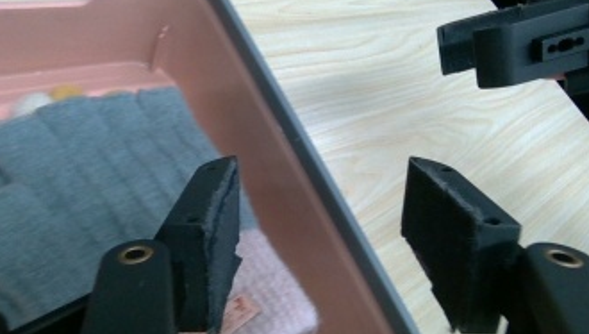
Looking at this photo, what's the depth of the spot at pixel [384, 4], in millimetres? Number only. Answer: 453
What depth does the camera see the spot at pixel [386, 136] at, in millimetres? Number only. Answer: 352
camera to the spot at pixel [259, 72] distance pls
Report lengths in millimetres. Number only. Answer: 201
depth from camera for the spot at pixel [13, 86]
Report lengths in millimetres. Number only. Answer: 226
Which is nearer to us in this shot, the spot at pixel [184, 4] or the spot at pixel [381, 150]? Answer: spot at pixel [184, 4]
